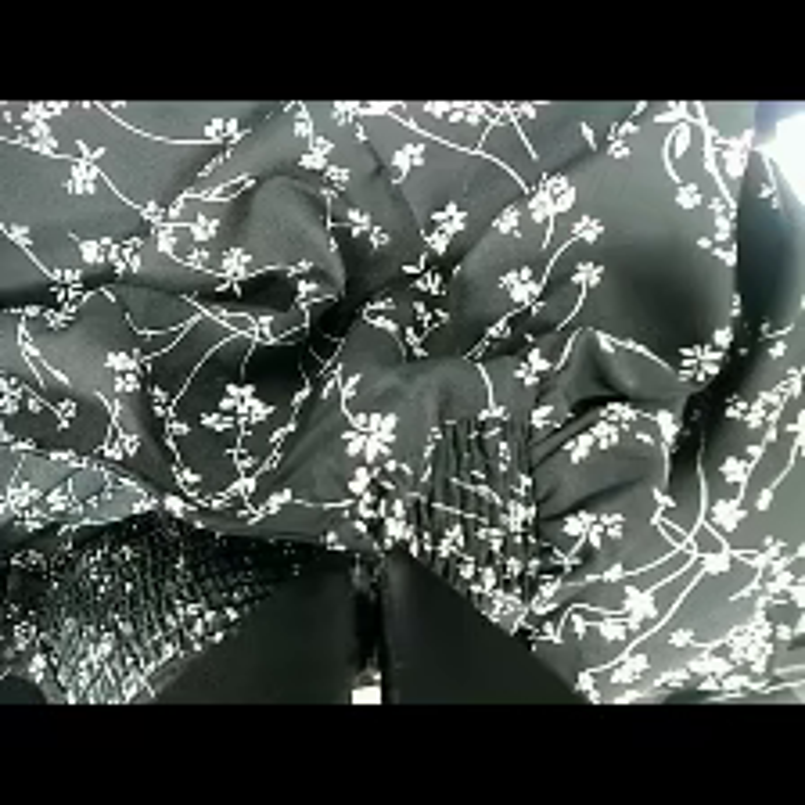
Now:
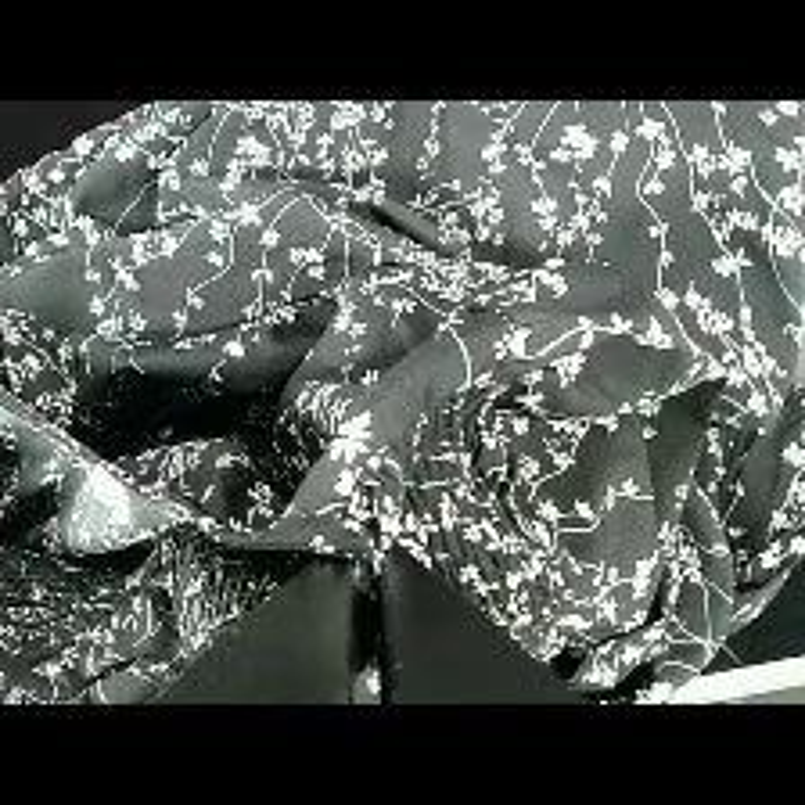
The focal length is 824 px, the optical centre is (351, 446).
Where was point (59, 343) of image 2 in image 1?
out of view
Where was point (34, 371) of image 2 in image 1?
out of view
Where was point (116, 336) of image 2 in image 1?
out of view
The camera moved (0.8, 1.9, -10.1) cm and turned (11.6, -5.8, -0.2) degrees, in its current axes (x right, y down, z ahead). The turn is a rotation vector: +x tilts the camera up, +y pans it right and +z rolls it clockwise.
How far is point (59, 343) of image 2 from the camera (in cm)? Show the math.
Same point in image 1: out of view, so can't triangulate
Estimated depth: about 30.1 cm
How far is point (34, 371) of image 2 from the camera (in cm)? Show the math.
Same point in image 1: out of view, so can't triangulate
Estimated depth: about 30.2 cm
